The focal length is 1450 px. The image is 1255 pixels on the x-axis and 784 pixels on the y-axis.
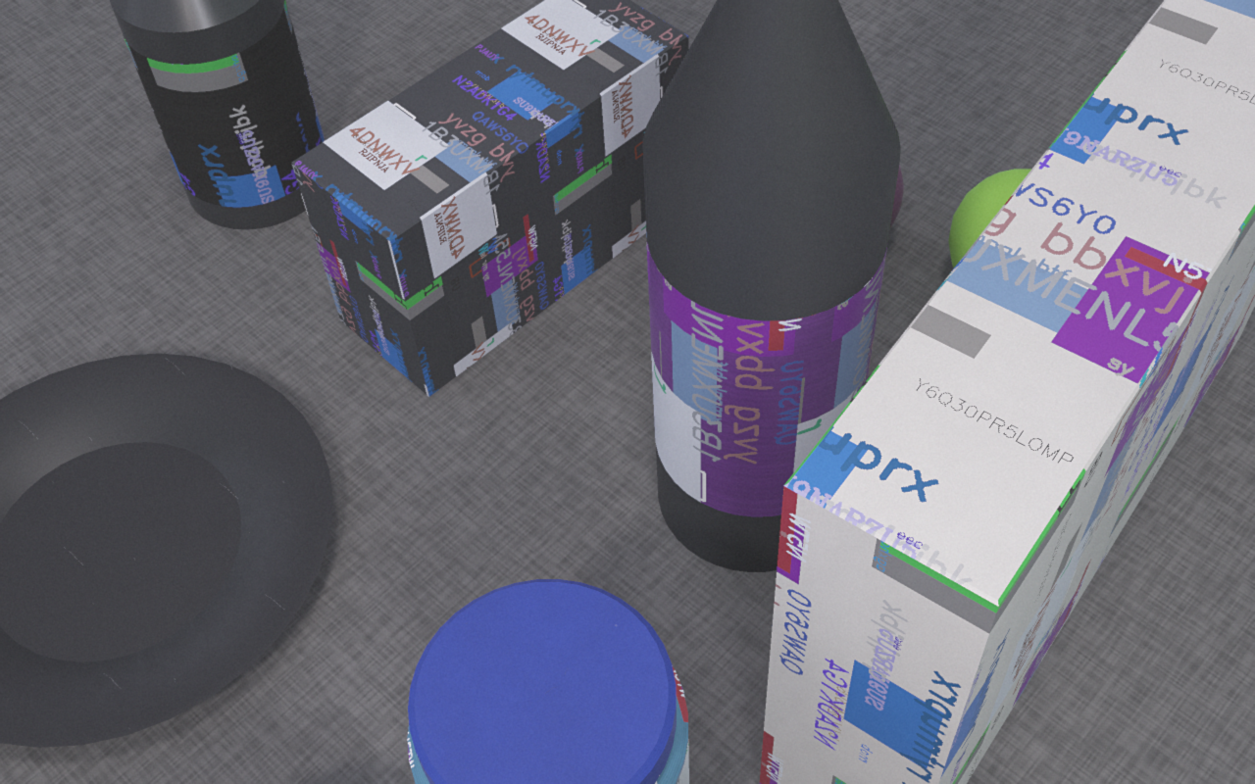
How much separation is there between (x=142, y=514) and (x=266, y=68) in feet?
0.638

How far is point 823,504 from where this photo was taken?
0.344 metres

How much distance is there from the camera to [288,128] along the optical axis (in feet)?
2.111

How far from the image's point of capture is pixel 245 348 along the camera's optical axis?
631mm

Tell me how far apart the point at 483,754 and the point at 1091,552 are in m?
0.228

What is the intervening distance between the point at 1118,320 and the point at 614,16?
0.300 meters

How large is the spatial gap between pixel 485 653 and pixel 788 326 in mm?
135

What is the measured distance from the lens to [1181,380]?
0.462 meters

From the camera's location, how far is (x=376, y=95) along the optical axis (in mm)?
727

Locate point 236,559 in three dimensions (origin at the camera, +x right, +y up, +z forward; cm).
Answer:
(-15.2, -6.5, 56.1)

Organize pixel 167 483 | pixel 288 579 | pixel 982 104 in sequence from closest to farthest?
pixel 288 579
pixel 167 483
pixel 982 104

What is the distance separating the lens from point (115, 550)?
56.6 centimetres

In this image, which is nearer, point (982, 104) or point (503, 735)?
point (503, 735)

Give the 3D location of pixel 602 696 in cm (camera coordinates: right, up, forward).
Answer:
(-0.6, -7.8, 37.3)

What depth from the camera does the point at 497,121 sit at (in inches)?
22.41

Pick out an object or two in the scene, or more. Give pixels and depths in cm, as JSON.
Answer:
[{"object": "plate", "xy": [147, 541], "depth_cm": 56.8}]

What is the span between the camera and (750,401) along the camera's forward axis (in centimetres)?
46.7

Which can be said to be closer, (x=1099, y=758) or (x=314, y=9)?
(x=1099, y=758)
